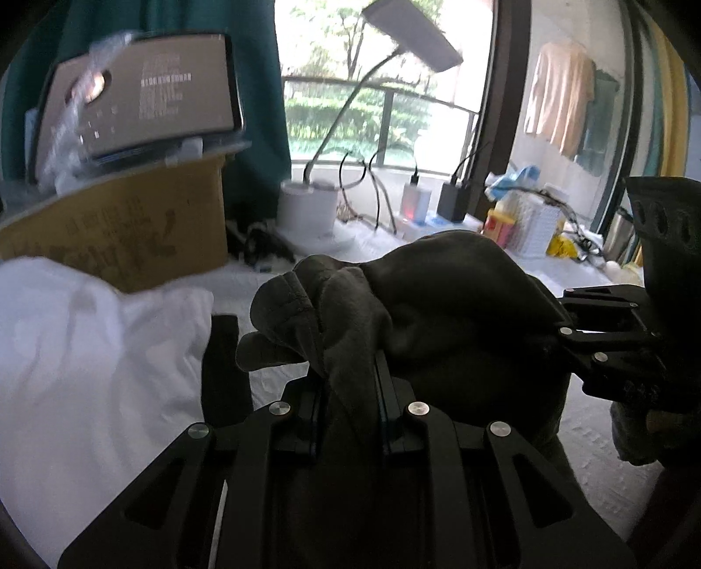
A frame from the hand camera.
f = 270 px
How far away does pixel [225, 70] sit from the point where this was shot (cm)? Answer in a sentence.
Answer:
In camera coordinates, pixel [225, 70] has a depth of 21.0 centimetres.
Report the depth value at the cardboard box near [145, 228]. Answer in cm. Answer in a sentence.
Answer:
From the lens, the cardboard box near [145, 228] is about 19.7 centimetres away.
Range to the small garment near [438, 306] (cm)? Answer in a sentence.
Answer:
The estimated depth of the small garment near [438, 306] from the camera is 13.5 centimetres.
Would you say pixel [302, 445] or pixel [128, 397] is farther from the camera? Answer in a sentence.
Answer:
Measured from the camera, the farther of pixel [302, 445] and pixel [128, 397] is pixel [128, 397].
What's the additional depth of pixel [198, 192] compared with pixel [301, 345] (cm)? Answer in a sentence.
Answer:
Subtracting the depth of pixel [301, 345] from that of pixel [198, 192] gives 12.0 centimetres.
